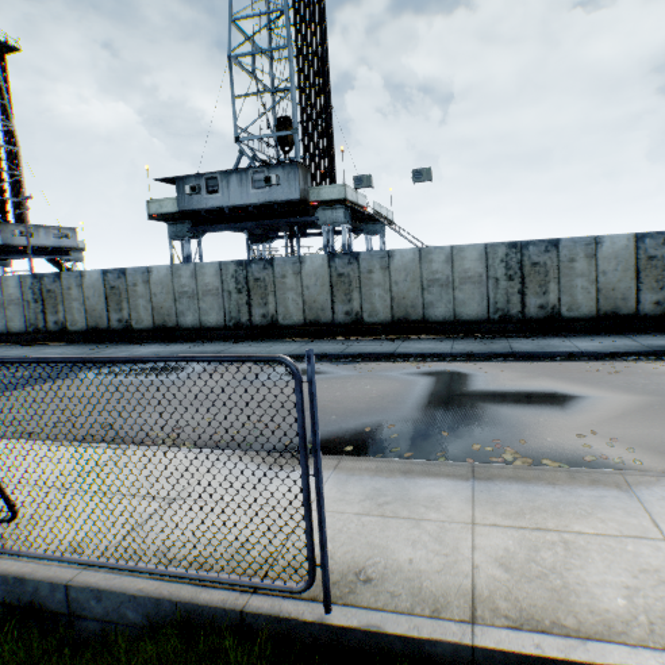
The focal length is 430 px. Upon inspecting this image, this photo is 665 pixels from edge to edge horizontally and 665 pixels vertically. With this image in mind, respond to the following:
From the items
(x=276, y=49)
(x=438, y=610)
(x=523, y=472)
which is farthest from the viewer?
(x=276, y=49)

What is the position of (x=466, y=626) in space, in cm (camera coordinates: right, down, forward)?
(107, 229, 348)

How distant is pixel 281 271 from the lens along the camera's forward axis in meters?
18.0

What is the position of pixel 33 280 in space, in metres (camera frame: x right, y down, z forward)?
(-14.47, -2.64, 22.18)

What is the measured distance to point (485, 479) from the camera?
18.5 feet

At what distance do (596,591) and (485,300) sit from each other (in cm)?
1292

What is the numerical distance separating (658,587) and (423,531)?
6.86ft

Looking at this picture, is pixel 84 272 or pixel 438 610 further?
pixel 84 272

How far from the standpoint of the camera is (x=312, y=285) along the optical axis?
17.7 m

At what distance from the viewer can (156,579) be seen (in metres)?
4.45

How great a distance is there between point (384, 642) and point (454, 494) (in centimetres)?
216

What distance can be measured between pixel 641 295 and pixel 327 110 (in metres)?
21.4

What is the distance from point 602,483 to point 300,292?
13.9 meters

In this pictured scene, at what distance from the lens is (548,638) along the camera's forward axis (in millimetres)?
3285

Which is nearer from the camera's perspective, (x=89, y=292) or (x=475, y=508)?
(x=475, y=508)

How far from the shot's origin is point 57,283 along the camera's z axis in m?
21.7

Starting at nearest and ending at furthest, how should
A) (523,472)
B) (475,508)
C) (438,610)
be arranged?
(438,610), (475,508), (523,472)

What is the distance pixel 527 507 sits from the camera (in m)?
4.93

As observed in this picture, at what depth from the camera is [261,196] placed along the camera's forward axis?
21.5 meters

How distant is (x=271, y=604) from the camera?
3955mm

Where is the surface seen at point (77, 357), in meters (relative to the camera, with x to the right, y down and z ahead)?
(-2.32, 0.21, 4.19)

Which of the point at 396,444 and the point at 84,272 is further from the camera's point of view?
the point at 84,272

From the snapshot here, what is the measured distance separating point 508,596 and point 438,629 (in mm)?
703
